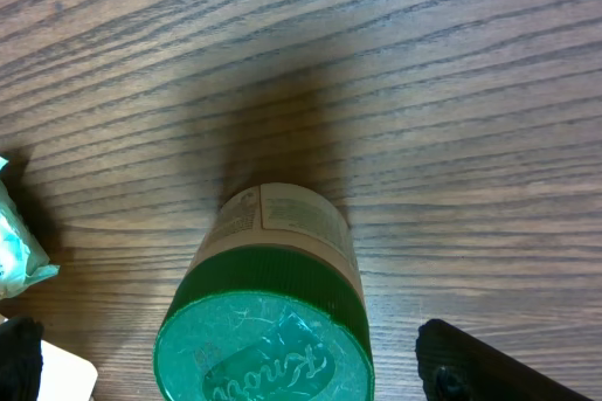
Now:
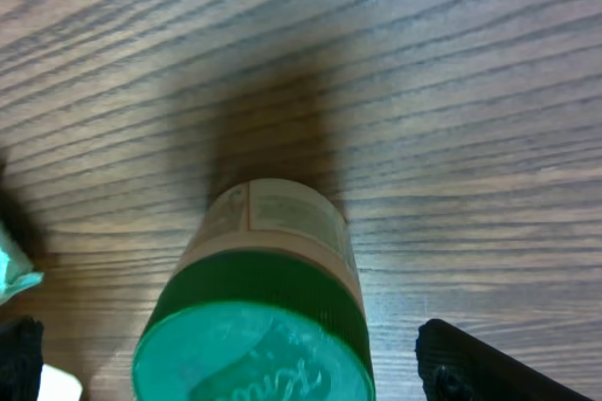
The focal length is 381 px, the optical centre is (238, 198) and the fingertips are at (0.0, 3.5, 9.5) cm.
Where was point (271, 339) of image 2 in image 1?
[282, 326]
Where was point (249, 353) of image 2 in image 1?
[262, 339]
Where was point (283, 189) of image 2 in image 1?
[292, 193]
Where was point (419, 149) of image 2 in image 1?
[418, 160]
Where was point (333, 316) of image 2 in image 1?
[339, 307]
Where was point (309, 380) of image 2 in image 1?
[315, 365]
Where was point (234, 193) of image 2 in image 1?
[246, 195]
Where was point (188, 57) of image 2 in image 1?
[208, 68]
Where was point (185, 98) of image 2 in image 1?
[203, 106]
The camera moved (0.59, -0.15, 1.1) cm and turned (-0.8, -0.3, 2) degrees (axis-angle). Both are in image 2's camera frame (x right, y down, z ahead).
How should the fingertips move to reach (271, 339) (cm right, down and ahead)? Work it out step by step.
Match in image 1: (282, 326)
Lens distortion: small
With the camera's turn undone = (282, 326) rotated by (0.8, 0.3, -2) degrees = (288, 319)
Shift in y = 319 - 339 = -20 px
Pixels from centre = 319 - 198 = 121 px
Depth = (focal length · move down - pixels from centre · move ahead) / shift = (381 · (-0.15) - 121 · 1.1) / (-20) = (-57.15 - 133.1) / (-20) = -190.25 / (-20) = 9.5 cm
Right of the camera = (x - centre x) · depth / focal length = (271 - 238) · 9.5 / 381 = 0.8 cm
Down from the camera = (y - centre y) · depth / focal length = (339 - 198) · 9.5 / 381 = 3.5 cm
Offset = (right, down, depth) - fingertips = (0.8, 3.5, 9.5) - (0.0, 3.5, 9.5) = (0.8, 0.0, 0.0) cm
Between the fingers? yes
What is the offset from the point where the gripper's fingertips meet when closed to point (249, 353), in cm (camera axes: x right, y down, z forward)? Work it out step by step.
Match in image 1: (262, 339)
Lens distortion: small
With the camera's turn undone = (262, 339) rotated by (0.8, 0.3, -2) degrees = (269, 332)
Shift in y = 332 - 353 = -21 px
Pixels from centre = 332 - 198 = 134 px
Depth = (focal length · move down - pixels from centre · move ahead) / shift = (381 · (-0.15) - 134 · 1.1) / (-21) = (-57.15 - 147.4) / (-21) = -204.55 / (-21) = 9.7 cm
Right of the camera = (x - centre x) · depth / focal length = (249 - 238) · 9.7 / 381 = 0.3 cm
Down from the camera = (y - centre y) · depth / focal length = (353 - 198) · 9.7 / 381 = 3.9 cm
Offset = (right, down, depth) - fingertips = (0.3, 3.9, 9.7) - (0.0, 3.5, 9.5) = (0.3, 0.4, 0.2) cm
Between the fingers? yes
